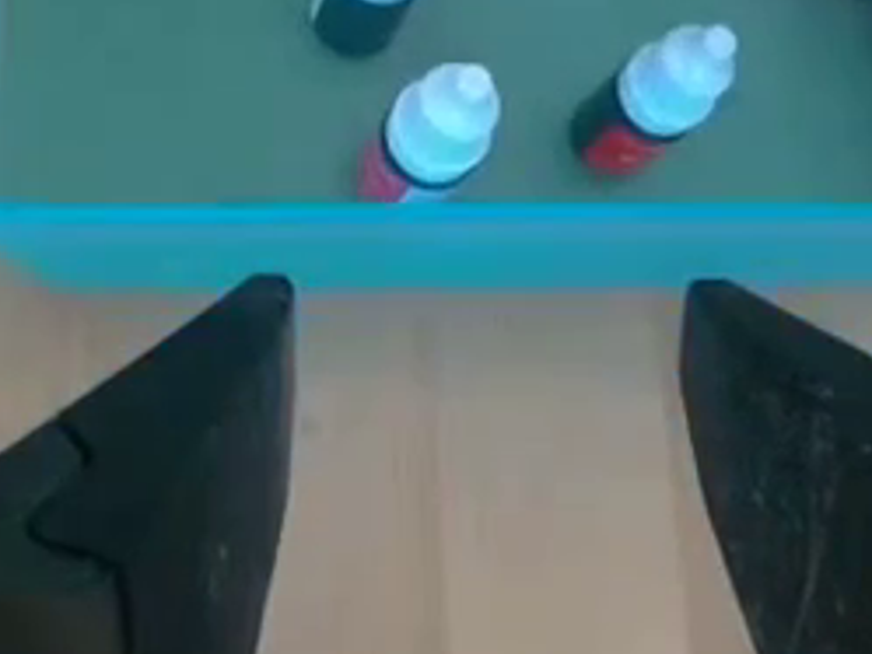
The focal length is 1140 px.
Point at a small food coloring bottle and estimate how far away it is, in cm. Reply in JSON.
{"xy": [670, 85], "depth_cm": 20.7}
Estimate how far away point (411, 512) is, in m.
0.207
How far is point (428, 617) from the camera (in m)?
0.200
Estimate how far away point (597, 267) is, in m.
0.205
